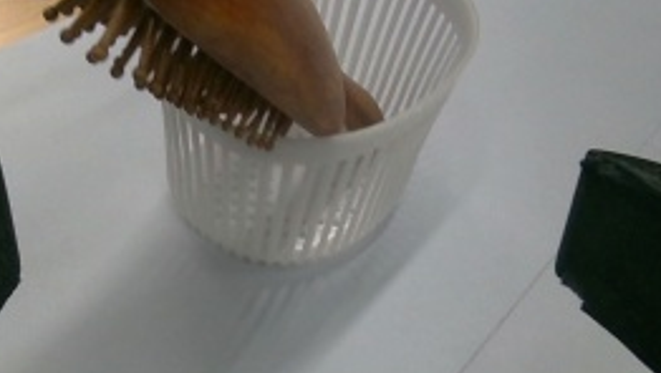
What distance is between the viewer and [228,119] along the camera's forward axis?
14.1 cm

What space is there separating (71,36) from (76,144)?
18.7 centimetres

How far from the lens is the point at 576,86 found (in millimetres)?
384

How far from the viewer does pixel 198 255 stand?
0.804ft

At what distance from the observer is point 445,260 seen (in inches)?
10.78

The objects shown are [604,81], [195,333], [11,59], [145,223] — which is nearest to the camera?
[195,333]

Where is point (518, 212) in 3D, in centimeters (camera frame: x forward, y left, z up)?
(30.4, -9.7, -1.5)

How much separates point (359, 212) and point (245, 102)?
0.10 m

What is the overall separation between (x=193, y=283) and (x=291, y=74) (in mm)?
133

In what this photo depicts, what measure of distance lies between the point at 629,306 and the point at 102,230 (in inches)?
8.56

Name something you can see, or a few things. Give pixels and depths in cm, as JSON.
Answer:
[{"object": "brown wooden hairbrush", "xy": [223, 13], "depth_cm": 10.8}, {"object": "white slotted basket", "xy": [311, 182], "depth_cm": 19.7}]

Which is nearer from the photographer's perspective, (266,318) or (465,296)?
(266,318)

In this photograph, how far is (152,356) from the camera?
0.21m

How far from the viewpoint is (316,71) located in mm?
146

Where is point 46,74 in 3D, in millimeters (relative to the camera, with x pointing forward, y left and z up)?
(298, 162, 65)

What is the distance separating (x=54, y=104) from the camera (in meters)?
0.28

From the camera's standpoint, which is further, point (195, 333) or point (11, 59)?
point (11, 59)

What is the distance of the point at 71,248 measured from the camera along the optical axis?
9.18 inches
